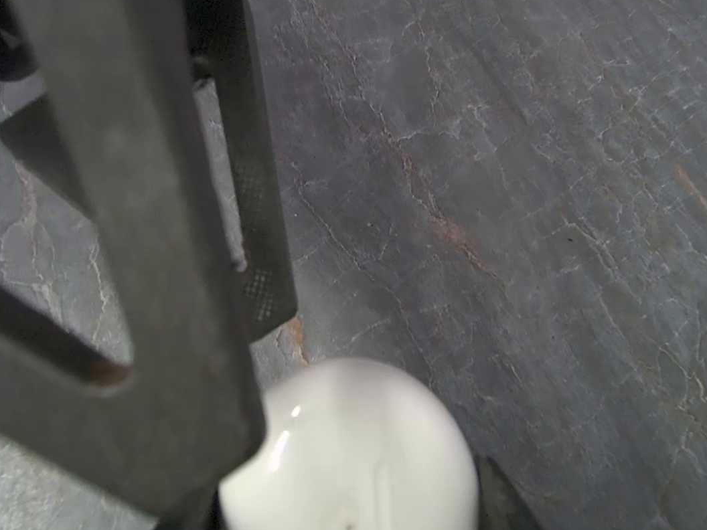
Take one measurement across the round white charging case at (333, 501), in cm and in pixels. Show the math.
True size: about 4.7 cm
Edges: (219, 501), (478, 501)
Size in the image = 478 - 219 = 259 px
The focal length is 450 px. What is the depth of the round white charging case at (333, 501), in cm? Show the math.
Distance = focal length * true size / size in the image = 450 * 4.7 / 259 = 8.2 cm
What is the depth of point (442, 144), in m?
0.272
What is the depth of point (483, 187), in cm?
26.5
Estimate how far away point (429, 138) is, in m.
0.272
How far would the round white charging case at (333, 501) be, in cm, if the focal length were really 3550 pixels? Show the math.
Distance = focal length * true size / size in the image = 3550 * 4.7 / 259 = 64.4 cm
